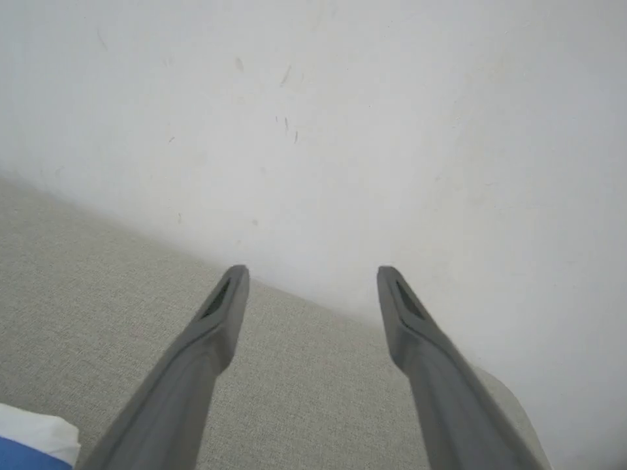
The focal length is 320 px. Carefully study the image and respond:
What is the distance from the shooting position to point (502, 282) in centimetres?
51.2

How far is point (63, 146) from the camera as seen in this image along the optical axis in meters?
0.508

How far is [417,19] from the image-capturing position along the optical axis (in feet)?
1.319

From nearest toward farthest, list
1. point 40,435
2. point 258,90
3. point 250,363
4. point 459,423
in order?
point 459,423 < point 40,435 < point 250,363 < point 258,90

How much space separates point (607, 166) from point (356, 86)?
0.361 metres

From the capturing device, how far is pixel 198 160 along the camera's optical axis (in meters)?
0.495

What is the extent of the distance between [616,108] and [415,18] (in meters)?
0.282

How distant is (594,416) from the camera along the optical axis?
58.5 centimetres

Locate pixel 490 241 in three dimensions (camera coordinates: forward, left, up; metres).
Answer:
(0.490, -0.272, -0.011)

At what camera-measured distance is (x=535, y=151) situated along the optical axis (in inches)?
17.26

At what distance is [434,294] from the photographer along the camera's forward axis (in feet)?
1.745

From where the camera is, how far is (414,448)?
10.97 inches

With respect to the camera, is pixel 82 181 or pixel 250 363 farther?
pixel 82 181

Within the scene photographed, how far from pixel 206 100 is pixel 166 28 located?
9.7 centimetres

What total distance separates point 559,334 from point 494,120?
387 mm

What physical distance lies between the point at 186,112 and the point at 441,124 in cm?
35.4

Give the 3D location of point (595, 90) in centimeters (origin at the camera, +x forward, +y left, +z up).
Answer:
(40.2, -35.5, 18.3)

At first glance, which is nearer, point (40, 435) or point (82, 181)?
point (40, 435)

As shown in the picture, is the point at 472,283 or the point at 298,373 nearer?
the point at 298,373

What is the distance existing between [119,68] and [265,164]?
0.237 meters

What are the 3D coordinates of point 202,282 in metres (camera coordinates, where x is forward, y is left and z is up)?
(0.424, 0.147, -0.063)

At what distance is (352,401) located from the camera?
31.5cm

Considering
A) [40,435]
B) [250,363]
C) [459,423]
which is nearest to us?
[459,423]
